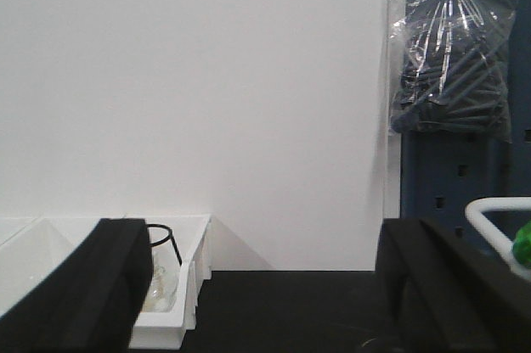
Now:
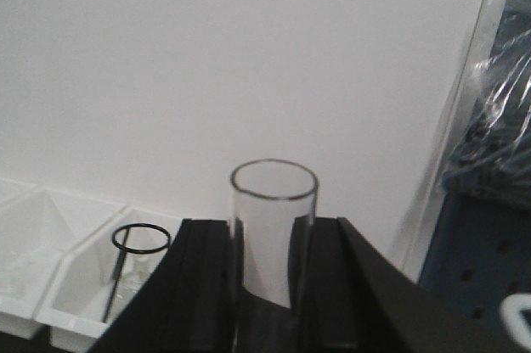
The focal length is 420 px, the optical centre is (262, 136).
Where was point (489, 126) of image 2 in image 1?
[417, 70]
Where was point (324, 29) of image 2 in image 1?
[264, 20]
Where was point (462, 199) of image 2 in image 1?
[413, 139]
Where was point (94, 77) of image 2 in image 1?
[71, 106]
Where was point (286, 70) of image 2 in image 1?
[240, 62]
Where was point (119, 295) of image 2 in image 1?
hidden
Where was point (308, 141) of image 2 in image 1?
[274, 120]
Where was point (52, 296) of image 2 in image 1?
hidden
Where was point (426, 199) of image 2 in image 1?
[385, 147]
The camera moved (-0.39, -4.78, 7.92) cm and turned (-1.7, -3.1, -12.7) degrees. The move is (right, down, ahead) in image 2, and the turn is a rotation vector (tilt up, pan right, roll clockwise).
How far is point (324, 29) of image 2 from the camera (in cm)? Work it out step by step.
Same point in image 1: (264, 20)
Lens distortion: small
Without the rotation = (264, 20) rotated by (1.7, 3.1, 12.7) degrees = (314, 12)
Parallax in y = 12 - 29 = -17 px
Pixels from centre = 12 - 136 = -124 px
Depth = (focal length * move down - pixels from centre * move ahead) / parallax = (420 * (-4.78) - (-124) * 7.92) / (-17) = (-2007.6 - (-982.08)) / (-17) = -1025.52 / (-17) = 60.3 cm
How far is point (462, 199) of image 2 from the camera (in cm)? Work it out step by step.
Same point in image 1: (413, 139)
Lens distortion: small
Without the rotation = (413, 139) rotated by (1.7, 3.1, 12.7) degrees = (436, 163)
Parallax in y = 163 - 199 = -36 px
Pixels from centre = 163 - 136 = 27 px
Depth = (focal length * move down - pixels from centre * move ahead) / parallax = (420 * (-4.78) - 27 * 7.92) / (-36) = (-2007.6 - 213.84) / (-36) = -2221.44 / (-36) = 61.7 cm
